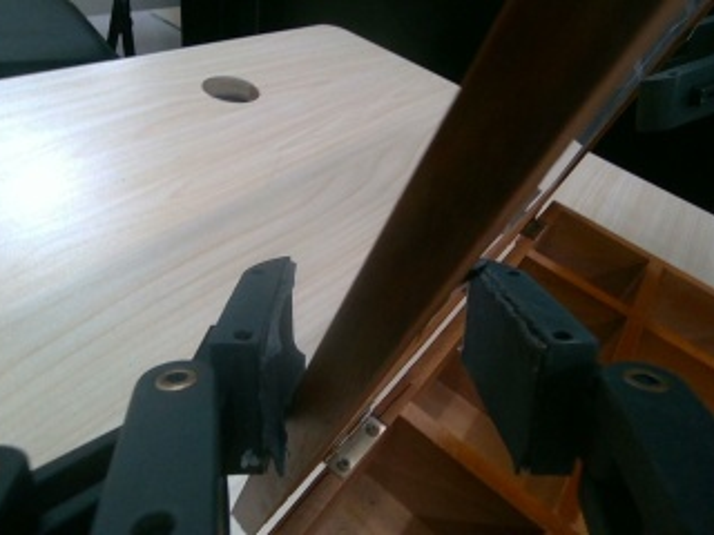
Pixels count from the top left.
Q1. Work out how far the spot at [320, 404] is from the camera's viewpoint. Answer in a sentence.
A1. From the viewpoint of this photo, the spot at [320, 404] is 8.5 cm away.

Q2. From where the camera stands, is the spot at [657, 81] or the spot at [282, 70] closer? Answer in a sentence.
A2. In the depth comparison of the spot at [657, 81] and the spot at [282, 70], the closer one is the spot at [657, 81].

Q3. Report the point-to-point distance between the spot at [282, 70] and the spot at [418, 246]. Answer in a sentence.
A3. As the crow flies, the spot at [282, 70] to the spot at [418, 246] is 46.0 cm.

